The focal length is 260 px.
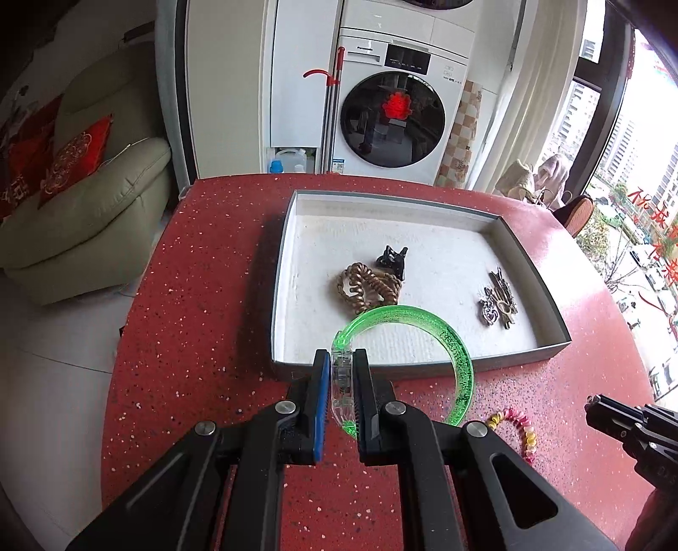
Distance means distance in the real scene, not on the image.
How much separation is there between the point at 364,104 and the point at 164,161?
2.721 ft

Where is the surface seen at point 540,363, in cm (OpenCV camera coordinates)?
(21.2, 7.9, 21.1)

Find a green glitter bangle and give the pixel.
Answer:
[445, 335]

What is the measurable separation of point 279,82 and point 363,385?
3.914 feet

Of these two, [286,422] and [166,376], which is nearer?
[286,422]

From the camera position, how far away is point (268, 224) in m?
0.30

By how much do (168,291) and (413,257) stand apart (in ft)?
0.86

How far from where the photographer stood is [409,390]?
0.19 metres

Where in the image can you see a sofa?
[85,212]

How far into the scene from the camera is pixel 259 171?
862 mm

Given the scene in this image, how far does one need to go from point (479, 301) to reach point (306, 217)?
0.724 ft

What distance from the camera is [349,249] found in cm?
27.7

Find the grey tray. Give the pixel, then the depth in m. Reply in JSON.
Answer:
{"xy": [551, 305], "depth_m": 0.223}

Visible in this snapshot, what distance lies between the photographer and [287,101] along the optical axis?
897 mm

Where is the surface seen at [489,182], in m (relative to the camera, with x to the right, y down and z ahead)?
(0.746, -0.543, 1.091)

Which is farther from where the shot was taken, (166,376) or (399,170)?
(399,170)

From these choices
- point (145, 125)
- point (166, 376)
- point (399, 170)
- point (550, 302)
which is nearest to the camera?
point (166, 376)

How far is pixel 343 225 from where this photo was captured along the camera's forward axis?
0.30 meters

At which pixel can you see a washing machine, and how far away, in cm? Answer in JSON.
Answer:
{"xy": [394, 115], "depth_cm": 95.9}

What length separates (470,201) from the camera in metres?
0.41

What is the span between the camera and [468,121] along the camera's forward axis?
101.9 cm
